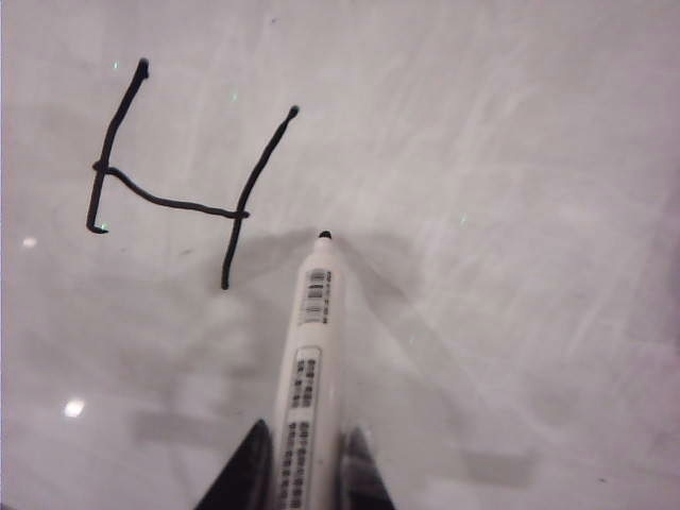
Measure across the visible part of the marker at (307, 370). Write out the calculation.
Physical size ≈ 1.4 cm
Endpoints: (280, 370), (339, 371)
Apparent size = √((339 - 280)² + (371 - 370)²) = 59 px
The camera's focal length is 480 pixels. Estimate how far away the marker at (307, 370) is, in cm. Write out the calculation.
Distance = focal length · physical size / apparent size = 480 · 1.4 / 59 = 11.4 cm
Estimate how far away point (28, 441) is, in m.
0.260
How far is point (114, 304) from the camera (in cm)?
21.1
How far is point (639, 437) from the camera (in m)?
0.195
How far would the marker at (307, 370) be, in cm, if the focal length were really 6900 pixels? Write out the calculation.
Distance = focal length · physical size / apparent size = 6900 · 1.4 / 59 = 163.7 cm
